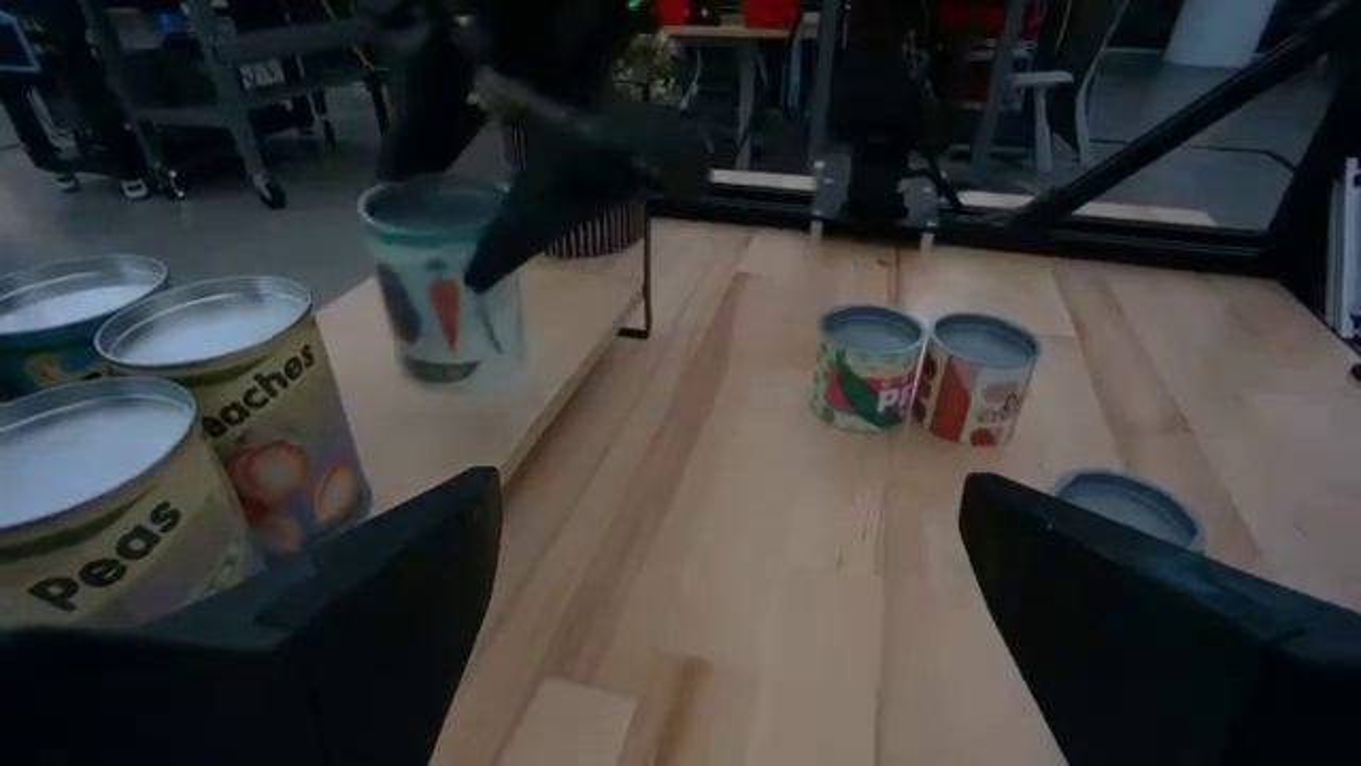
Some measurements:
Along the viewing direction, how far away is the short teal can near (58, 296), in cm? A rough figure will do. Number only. 26
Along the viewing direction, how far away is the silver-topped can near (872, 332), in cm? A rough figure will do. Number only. 43
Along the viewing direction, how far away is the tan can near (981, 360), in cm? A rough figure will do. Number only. 39
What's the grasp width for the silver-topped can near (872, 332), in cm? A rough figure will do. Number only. 6
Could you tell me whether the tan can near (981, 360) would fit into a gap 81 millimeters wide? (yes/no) Yes.
